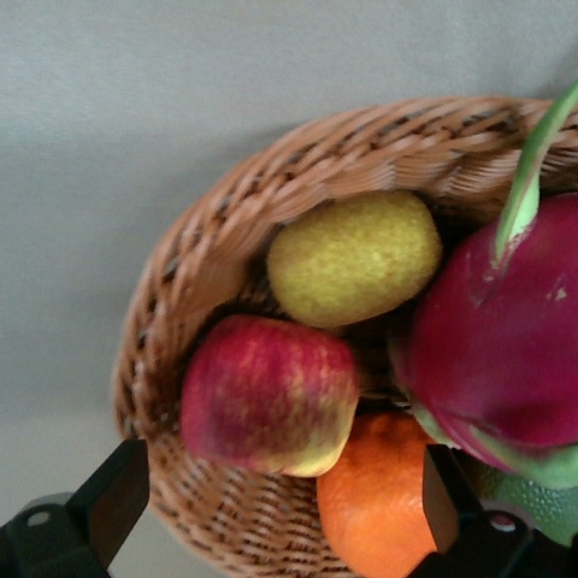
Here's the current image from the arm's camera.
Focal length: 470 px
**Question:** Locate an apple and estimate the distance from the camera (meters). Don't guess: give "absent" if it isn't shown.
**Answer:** (270, 394), 0.166 meters

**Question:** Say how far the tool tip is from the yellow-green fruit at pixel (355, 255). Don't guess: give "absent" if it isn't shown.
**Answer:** Roughly 0.079 meters.

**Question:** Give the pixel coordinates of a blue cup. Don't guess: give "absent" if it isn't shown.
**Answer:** absent

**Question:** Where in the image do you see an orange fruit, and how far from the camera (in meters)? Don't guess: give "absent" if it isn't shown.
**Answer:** (377, 511), 0.195 meters

